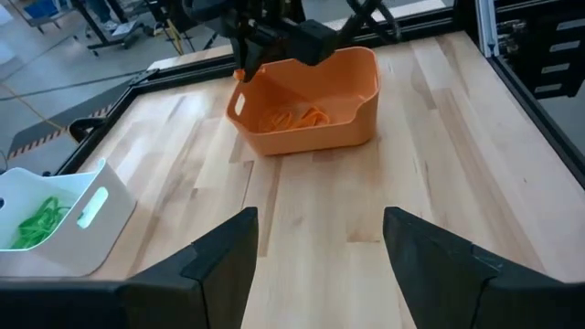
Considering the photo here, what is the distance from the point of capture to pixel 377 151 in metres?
0.389

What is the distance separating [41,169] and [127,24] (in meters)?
2.822

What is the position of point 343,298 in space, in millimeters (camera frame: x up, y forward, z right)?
(-121, 272, 44)

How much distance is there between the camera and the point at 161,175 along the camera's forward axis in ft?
1.542

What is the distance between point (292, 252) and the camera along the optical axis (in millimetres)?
318

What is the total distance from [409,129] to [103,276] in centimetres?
43.3

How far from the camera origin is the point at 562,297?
0.043 meters

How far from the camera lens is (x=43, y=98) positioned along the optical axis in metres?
3.358

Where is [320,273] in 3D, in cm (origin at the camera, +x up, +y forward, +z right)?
(-10.6, 29.4, 2.5)

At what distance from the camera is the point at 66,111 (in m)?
2.936

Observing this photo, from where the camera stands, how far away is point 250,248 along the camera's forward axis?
93 mm

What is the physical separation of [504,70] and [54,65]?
5349 millimetres

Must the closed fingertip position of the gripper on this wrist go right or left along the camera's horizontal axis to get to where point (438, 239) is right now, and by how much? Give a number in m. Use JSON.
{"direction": "right", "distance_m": 0.027}

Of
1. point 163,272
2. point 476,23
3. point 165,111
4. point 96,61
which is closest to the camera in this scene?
point 163,272

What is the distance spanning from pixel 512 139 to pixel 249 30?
0.326 meters

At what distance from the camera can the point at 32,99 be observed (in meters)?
3.415

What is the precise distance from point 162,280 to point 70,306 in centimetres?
2.2

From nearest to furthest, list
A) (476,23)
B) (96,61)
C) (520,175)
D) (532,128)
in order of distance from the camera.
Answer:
(520,175), (532,128), (476,23), (96,61)

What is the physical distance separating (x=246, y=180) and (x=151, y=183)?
0.164 m

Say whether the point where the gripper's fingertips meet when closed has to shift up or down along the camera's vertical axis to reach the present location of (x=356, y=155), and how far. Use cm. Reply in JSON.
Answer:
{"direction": "up", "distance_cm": 3.4}

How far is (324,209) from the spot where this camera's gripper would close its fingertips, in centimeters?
24.0

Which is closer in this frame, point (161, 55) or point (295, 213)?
point (295, 213)

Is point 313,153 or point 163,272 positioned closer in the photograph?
point 163,272

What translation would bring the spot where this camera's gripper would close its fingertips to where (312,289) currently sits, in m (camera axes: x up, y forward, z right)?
(-0.099, 0.175, 0.006)

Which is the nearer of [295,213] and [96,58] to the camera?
[295,213]

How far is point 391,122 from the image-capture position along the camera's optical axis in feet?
1.381

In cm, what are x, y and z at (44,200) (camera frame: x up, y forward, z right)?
(-5.2, 46.1, -39.5)
